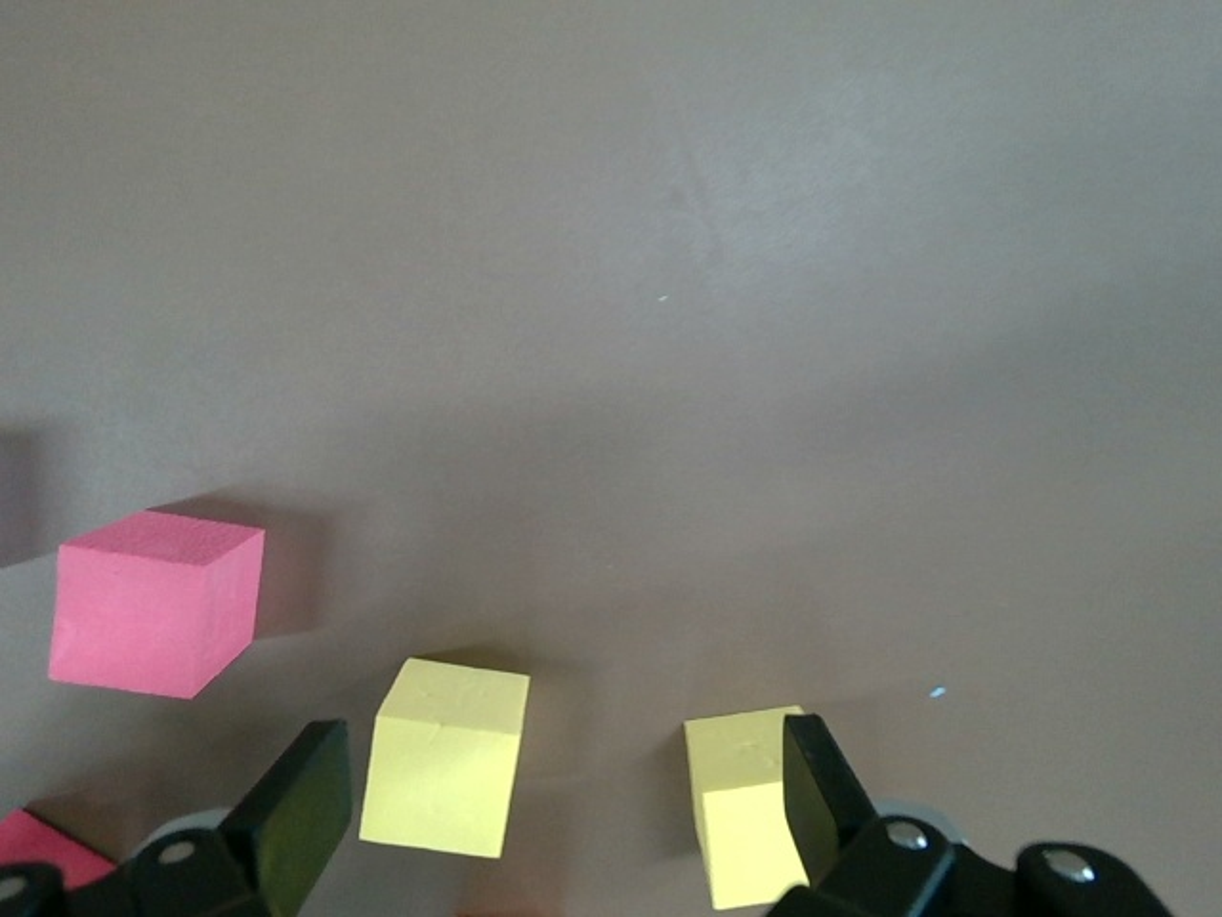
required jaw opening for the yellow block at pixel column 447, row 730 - 6.1 cm
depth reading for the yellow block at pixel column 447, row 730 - 31.5 cm
